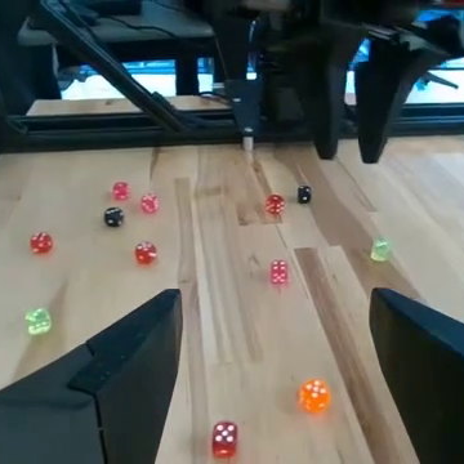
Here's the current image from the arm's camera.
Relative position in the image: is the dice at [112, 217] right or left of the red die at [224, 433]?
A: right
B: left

B

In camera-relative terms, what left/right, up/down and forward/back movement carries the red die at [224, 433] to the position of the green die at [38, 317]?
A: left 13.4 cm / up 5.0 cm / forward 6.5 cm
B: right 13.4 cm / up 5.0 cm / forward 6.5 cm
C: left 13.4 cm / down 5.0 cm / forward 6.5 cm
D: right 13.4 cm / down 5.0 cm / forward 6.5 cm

A

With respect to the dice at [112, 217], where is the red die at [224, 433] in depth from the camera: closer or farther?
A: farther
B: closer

B

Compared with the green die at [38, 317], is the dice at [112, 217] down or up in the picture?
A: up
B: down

A

